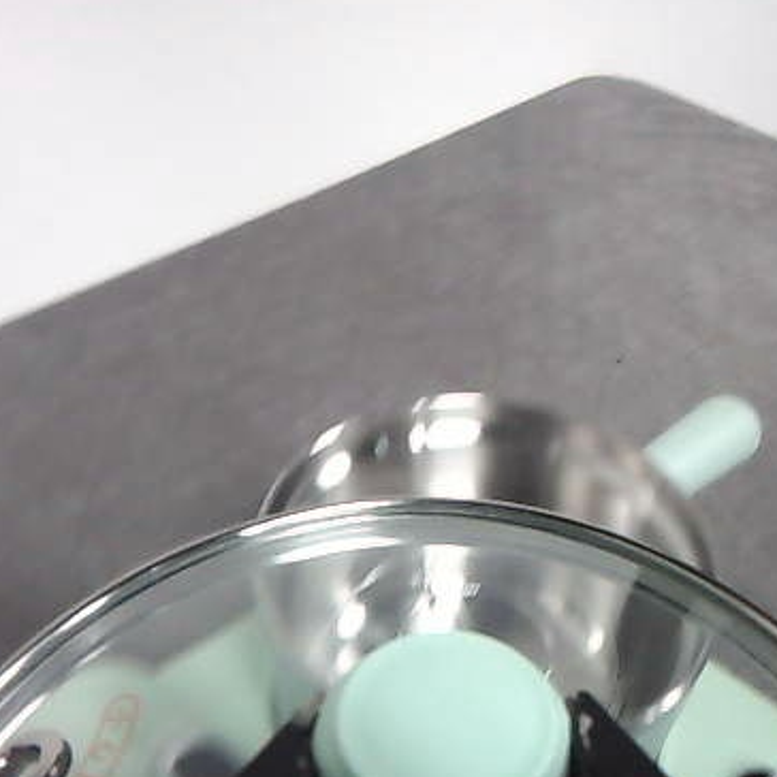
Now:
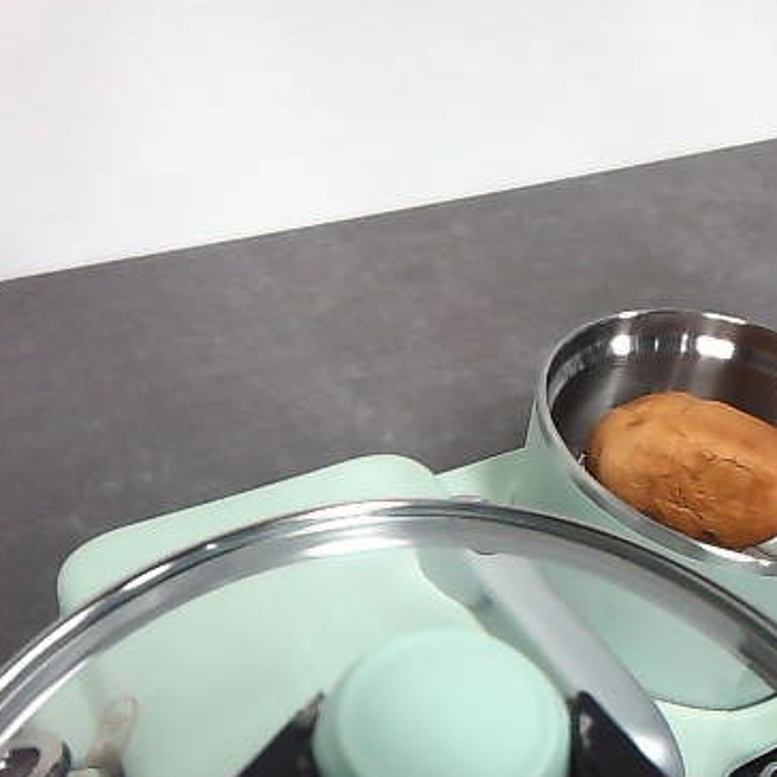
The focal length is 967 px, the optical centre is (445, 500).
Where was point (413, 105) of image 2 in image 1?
[81, 164]
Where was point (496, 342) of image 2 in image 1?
[241, 426]
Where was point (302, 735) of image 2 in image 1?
on the gripper
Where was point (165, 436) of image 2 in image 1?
out of view
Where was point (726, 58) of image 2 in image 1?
[435, 37]
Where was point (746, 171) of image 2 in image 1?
[485, 154]
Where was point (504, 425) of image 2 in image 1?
hidden
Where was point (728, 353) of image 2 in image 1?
[482, 434]
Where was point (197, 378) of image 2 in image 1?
out of view
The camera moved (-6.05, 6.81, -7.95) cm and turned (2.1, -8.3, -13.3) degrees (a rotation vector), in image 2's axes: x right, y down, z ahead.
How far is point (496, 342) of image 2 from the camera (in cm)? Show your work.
Match in image 1: (241, 426)
Lens distortion: small
With the camera's turn undone = (241, 426) rotated by (-2.1, 8.3, 13.3) degrees = (401, 434)
Shift in x = 401 - 496 = -95 px
Pixels from centre = 401 - 445 = -44 px
Depth = (focal length * move right - pixels from centre * move ahead) / shift = (967 * (-6.05) - (-44) * (-7.95)) / (-95) = (-5850.35 - 349.8) / (-95) = -6200.15 / (-95) = 65.3 cm
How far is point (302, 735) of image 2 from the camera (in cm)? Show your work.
Match in image 1: it moves with the camera, so can't triangulate
Estimated depth ≈ 10.9 cm
